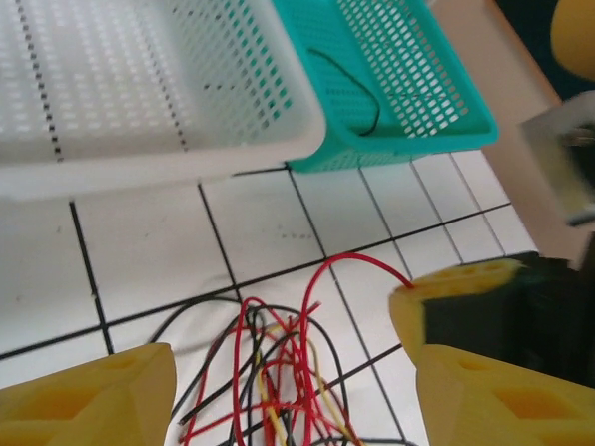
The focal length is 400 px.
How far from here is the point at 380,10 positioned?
52.5cm

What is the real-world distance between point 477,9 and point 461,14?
28mm

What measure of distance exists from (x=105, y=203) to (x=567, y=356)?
28.7 centimetres

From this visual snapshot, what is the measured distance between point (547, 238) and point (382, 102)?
370mm

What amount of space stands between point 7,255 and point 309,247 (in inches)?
9.19

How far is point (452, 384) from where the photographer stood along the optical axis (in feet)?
0.252

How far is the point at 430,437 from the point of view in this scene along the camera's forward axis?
0.288 feet

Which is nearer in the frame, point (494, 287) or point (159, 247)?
point (494, 287)

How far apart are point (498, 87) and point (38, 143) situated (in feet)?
2.235

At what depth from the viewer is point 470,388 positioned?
2.76 inches

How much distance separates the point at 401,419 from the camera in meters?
0.345

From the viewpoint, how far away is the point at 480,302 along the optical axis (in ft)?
0.492

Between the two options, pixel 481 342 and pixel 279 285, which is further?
pixel 279 285

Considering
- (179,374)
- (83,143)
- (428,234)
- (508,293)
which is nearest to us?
(508,293)

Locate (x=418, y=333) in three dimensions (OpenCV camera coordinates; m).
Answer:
(0.052, 0.047, 0.170)

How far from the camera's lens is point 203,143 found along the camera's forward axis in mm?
352

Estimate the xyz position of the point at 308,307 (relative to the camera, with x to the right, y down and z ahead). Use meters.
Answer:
(0.010, 0.074, 0.344)

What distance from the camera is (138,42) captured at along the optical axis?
0.364 meters

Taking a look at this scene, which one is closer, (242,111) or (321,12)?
(242,111)

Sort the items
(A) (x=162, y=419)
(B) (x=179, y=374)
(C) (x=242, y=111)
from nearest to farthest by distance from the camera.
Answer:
(A) (x=162, y=419) → (B) (x=179, y=374) → (C) (x=242, y=111)

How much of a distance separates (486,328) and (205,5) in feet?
1.146

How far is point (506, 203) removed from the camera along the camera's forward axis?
61.0 centimetres

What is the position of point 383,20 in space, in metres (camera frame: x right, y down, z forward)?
(0.115, -0.270, 0.524)
